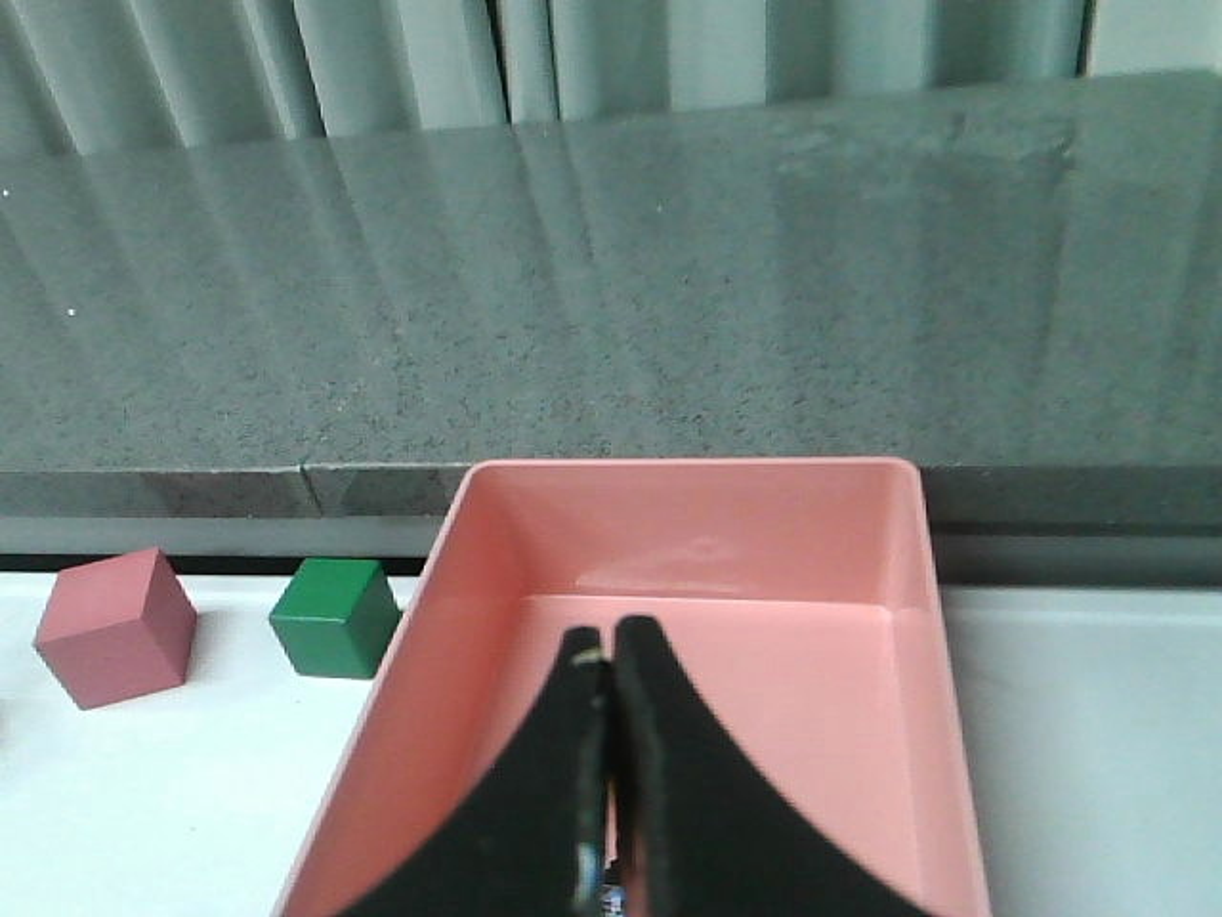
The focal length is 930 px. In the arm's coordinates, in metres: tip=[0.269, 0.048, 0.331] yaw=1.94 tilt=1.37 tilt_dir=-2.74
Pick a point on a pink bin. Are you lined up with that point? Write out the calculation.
Pink bin: pixel (783, 572)
Going straight down, the gripper lands: below the image
Offset right in the image ≈ 0.046 m
Offset up in the image ≈ 0.316 m
Image right, in the arm's axes = (cos(yaw), sin(yaw)) = (cos(1.94), sin(1.94)) = (-0.361, 0.933)
Image up, in the arm's axes = (-sin(yaw), cos(yaw)) = (-0.933, -0.361)
Move = offset right · image right + offset up · image up = 0.046 · (-0.361, 0.933) + 0.316 · (-0.933, -0.361) = (-0.311, -0.071) m
New position = tip + move = (0.269, 0.048) + (-0.311, -0.071) = (-0.042, -0.023) m
Length of the move = √((-0.311)² + (-0.071)²) = 0.319 m
Lined up (within 0.02 m)? 0.319 ≥ 0.02, so no
